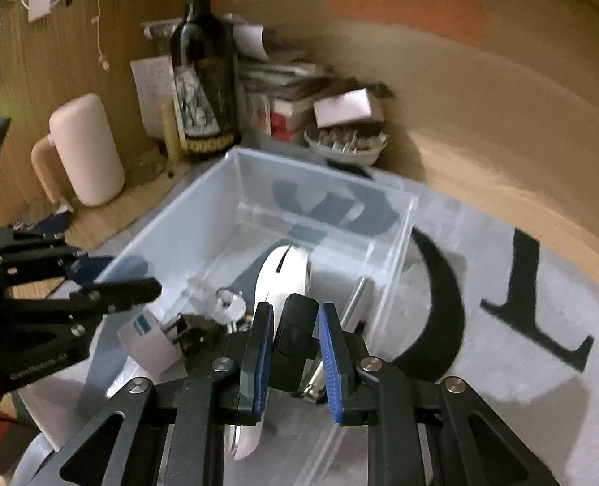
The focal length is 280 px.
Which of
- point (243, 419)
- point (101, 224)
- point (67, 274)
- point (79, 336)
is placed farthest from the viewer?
point (101, 224)

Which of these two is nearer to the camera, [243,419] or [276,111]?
[243,419]

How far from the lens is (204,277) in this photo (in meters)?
0.23

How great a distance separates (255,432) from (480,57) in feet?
1.36

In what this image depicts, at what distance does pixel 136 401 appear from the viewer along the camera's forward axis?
5.5 cm

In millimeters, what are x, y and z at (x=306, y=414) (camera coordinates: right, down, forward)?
(5, 111, 154)

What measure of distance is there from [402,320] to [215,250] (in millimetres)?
174

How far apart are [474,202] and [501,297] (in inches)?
6.88

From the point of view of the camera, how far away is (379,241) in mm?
231

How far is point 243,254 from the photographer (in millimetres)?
247

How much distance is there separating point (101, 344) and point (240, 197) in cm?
18.9

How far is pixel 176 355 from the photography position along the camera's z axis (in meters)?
0.17

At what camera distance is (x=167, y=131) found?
35.5cm

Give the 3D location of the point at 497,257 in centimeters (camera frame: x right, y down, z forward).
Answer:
(21.7, 1.5, 24.5)

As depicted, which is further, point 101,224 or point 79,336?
point 101,224

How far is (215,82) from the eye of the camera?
0.835 ft

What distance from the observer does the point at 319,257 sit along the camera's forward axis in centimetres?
24.7

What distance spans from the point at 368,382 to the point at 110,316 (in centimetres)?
22.3

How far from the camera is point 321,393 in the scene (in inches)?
6.05

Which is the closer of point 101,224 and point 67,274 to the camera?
point 67,274

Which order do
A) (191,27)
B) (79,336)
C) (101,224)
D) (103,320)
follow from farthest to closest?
(101,224), (191,27), (103,320), (79,336)

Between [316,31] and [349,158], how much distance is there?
208 millimetres

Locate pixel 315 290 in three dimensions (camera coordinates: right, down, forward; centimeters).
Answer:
(1.3, 3.9, 22.3)
